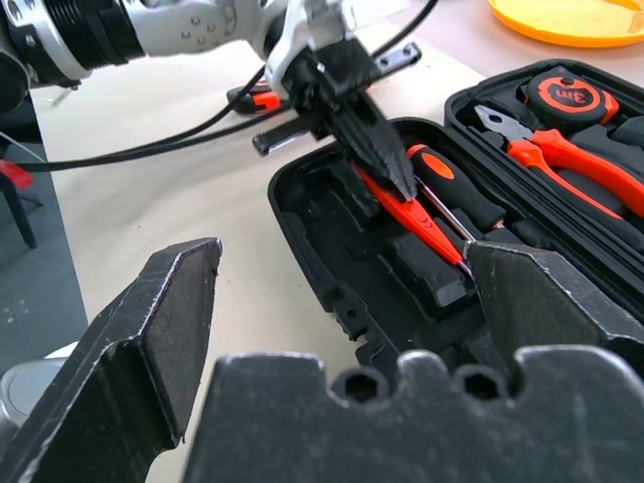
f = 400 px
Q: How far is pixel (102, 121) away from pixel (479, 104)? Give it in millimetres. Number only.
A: 342
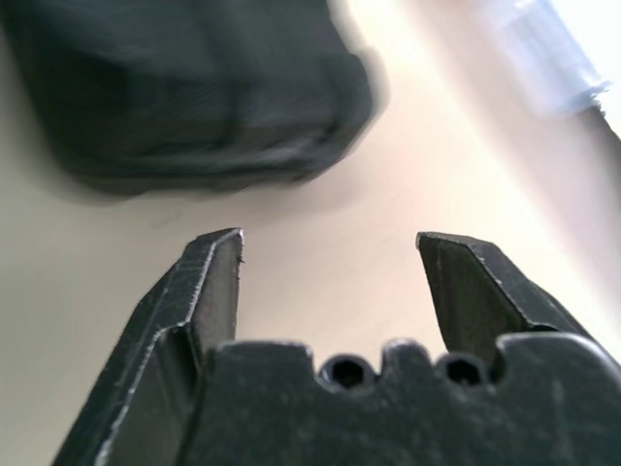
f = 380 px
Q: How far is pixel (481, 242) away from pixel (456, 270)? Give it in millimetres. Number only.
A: 8
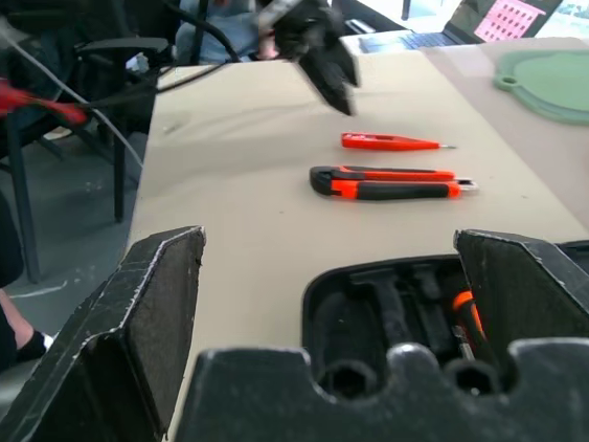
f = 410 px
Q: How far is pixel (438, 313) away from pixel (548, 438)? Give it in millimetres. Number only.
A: 245
